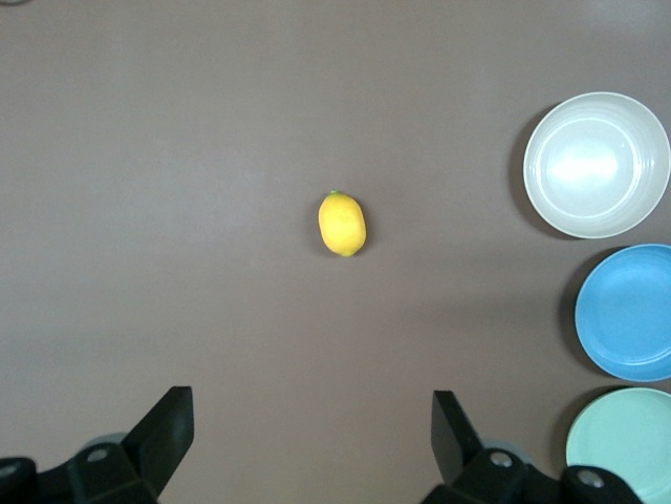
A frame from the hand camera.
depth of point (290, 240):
23.8 in
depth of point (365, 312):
24.0 in
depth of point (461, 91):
22.6 in
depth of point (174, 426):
5.3 in
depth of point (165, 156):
23.7 in
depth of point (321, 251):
23.8 in
